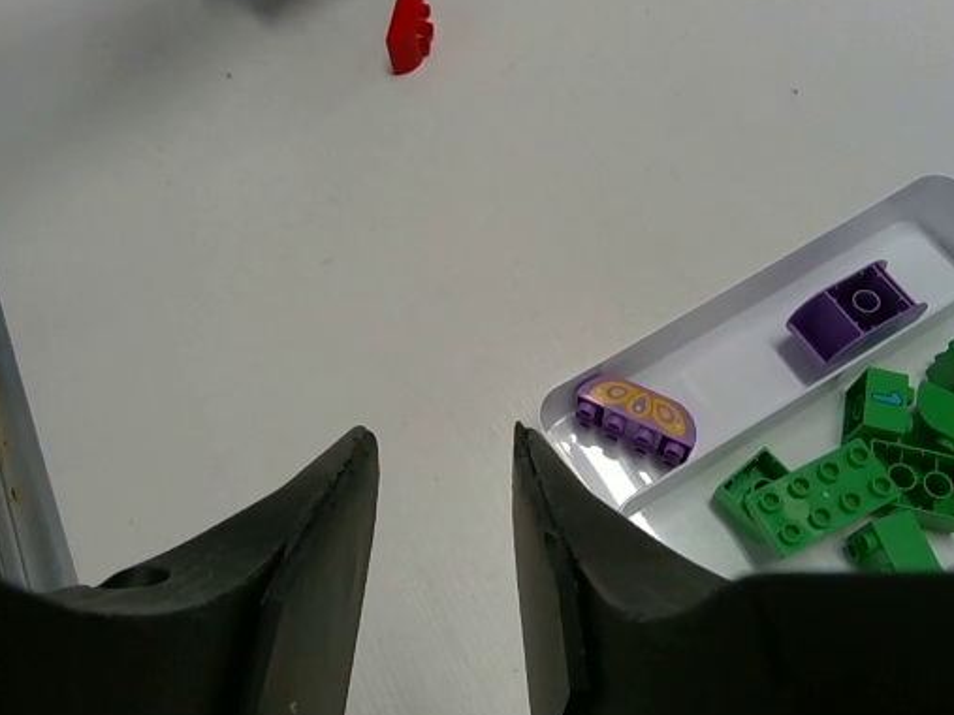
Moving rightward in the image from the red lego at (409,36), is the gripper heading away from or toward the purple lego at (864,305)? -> toward
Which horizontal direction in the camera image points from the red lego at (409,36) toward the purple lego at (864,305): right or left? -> right
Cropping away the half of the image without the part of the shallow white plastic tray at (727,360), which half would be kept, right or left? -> right
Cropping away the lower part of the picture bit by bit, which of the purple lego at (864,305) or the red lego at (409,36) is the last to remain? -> the red lego
